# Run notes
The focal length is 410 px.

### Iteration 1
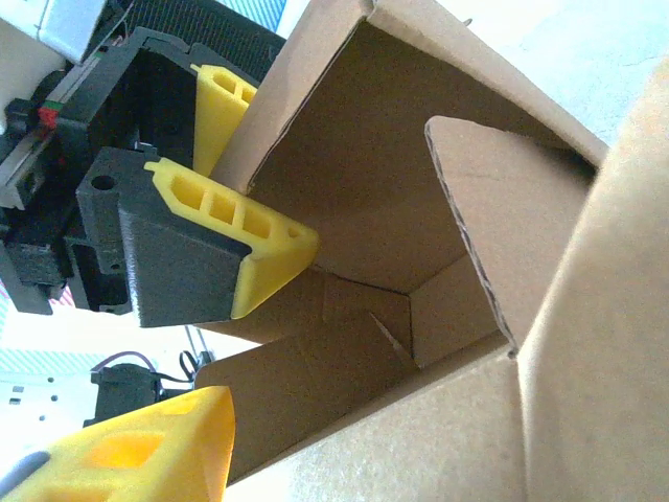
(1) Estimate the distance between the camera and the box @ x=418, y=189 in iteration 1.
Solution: 184 mm

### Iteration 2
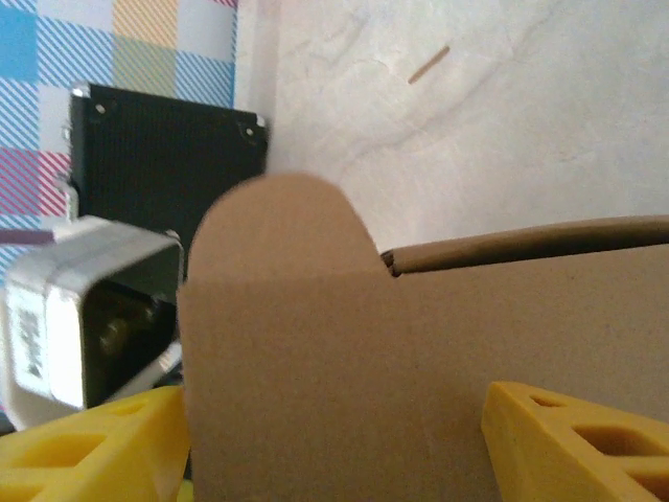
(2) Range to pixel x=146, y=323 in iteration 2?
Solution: 126 mm

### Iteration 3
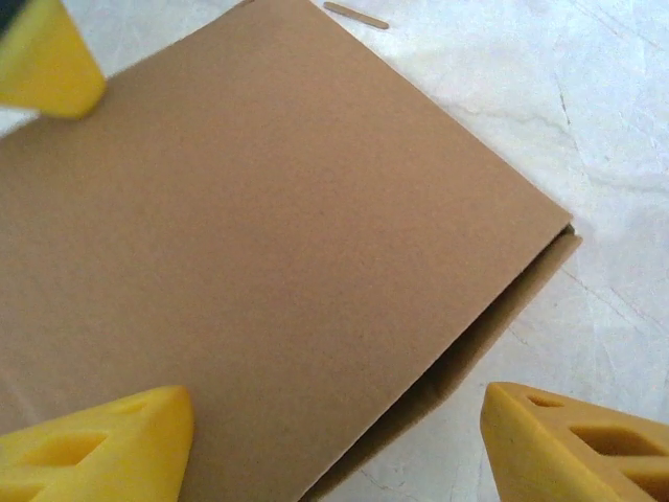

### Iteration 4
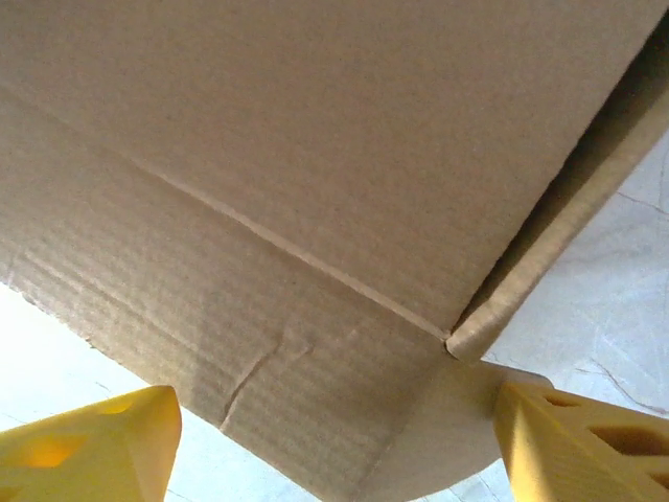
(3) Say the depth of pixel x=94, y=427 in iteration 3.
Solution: 72 mm
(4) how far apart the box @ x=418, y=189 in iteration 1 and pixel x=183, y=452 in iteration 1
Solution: 147 mm

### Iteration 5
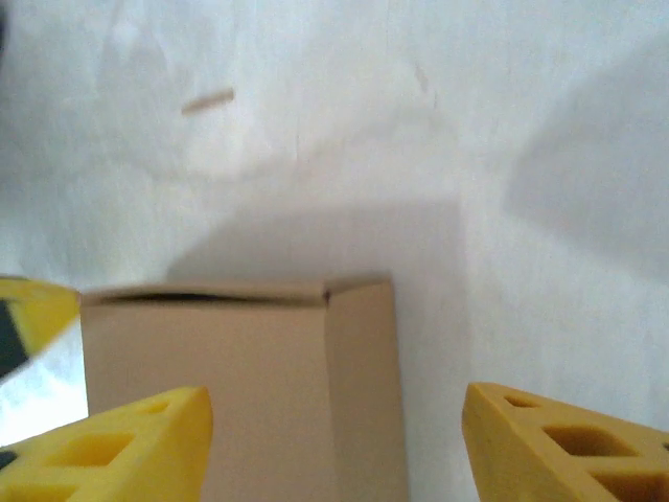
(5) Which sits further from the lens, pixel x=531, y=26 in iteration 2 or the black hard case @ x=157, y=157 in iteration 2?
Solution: The black hard case @ x=157, y=157 in iteration 2
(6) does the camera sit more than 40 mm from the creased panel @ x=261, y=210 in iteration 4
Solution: Yep
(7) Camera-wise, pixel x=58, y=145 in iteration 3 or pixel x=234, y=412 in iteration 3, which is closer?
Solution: Pixel x=234, y=412 in iteration 3
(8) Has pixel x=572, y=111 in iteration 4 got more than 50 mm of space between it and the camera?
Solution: Yep
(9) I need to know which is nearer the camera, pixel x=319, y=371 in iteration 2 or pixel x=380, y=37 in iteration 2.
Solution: Pixel x=319, y=371 in iteration 2
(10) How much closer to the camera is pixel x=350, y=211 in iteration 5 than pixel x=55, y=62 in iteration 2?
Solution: 366 mm
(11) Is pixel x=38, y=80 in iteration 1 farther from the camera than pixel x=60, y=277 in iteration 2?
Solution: Yep
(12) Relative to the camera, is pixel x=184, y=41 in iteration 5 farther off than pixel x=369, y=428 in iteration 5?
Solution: Yep
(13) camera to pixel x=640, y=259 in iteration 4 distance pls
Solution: 112 mm
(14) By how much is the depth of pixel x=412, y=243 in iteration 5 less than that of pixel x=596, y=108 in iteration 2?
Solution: 39 mm
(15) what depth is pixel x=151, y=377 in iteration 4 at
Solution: 98 mm
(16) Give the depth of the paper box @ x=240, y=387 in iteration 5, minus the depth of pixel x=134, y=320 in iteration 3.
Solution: 38 mm
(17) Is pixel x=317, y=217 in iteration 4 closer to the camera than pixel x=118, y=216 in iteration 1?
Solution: Yep
